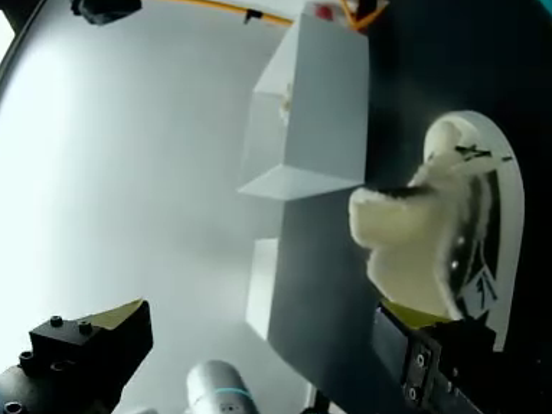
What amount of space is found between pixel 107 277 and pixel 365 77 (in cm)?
155.8

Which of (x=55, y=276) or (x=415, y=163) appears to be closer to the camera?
(x=415, y=163)

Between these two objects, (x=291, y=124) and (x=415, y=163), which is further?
(x=291, y=124)

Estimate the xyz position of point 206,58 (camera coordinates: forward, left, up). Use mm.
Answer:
(1726, 431, 935)

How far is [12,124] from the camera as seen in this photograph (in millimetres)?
1312

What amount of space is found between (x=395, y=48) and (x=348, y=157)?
7.85 inches

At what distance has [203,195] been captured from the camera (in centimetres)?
164.5

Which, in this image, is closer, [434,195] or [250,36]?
[434,195]

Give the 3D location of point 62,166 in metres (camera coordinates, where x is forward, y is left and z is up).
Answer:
(1.418, 1.210, 0.224)

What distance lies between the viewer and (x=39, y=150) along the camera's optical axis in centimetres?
137.4

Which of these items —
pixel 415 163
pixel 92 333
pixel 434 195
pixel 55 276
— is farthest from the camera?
pixel 55 276

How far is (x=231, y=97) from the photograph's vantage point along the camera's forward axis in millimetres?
1748

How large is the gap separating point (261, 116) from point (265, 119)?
0.015 m

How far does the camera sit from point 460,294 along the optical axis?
7.15 inches

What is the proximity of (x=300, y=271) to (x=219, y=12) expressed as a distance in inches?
75.40

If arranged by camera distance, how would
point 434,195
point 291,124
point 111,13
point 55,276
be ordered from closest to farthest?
point 434,195 < point 291,124 < point 111,13 < point 55,276

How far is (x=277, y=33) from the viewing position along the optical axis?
1886 millimetres

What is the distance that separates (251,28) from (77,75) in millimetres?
1206

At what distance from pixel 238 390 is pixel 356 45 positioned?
611mm

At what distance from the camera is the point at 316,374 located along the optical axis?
502 mm

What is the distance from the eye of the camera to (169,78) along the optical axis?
164.7 cm

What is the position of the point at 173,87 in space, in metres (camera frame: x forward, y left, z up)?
(1.652, 0.608, 0.714)

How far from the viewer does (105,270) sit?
1443 millimetres
